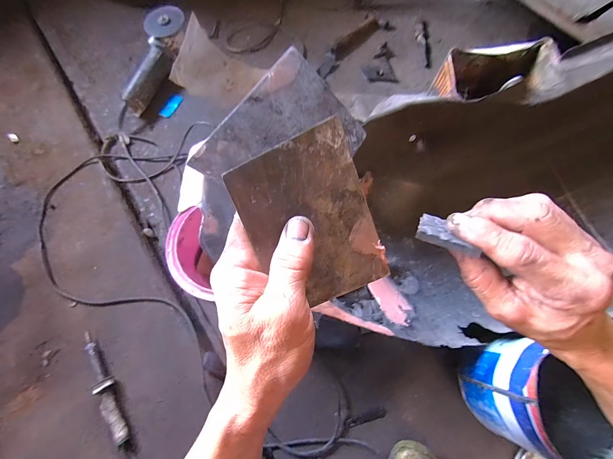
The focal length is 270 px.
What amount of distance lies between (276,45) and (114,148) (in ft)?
1.69

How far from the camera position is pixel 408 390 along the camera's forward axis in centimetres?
48.5

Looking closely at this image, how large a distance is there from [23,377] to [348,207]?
703 millimetres

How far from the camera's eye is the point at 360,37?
725 millimetres

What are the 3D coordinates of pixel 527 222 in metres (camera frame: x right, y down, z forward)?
(0.137, -0.005, 0.169)

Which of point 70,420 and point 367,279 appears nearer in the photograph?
point 367,279

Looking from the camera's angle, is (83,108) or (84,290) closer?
(84,290)

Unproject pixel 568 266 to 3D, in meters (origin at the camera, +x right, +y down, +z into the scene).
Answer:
(0.152, 0.022, 0.157)

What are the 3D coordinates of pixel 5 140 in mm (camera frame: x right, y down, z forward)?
(-762, -226, 686)

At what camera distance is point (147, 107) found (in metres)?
0.68

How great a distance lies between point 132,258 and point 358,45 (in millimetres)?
773

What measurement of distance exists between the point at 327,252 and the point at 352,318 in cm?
15.6

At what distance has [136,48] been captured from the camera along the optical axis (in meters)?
0.79

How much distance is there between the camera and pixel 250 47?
76.7cm

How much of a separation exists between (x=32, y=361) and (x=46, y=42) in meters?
0.87

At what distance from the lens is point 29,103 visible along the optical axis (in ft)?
2.40

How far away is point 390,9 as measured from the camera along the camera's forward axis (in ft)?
2.44

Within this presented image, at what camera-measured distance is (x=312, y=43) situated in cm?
75.0

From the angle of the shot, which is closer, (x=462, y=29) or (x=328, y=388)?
(x=328, y=388)

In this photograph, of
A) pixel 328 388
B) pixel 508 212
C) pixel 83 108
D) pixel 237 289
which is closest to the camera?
pixel 237 289

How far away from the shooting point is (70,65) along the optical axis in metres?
0.75

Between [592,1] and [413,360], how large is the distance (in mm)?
624

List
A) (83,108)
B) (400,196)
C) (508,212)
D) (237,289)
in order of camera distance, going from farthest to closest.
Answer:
(83,108)
(400,196)
(508,212)
(237,289)
